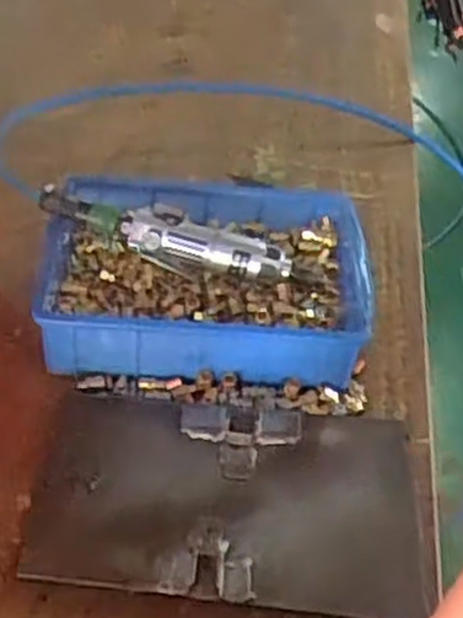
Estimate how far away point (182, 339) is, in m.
0.77
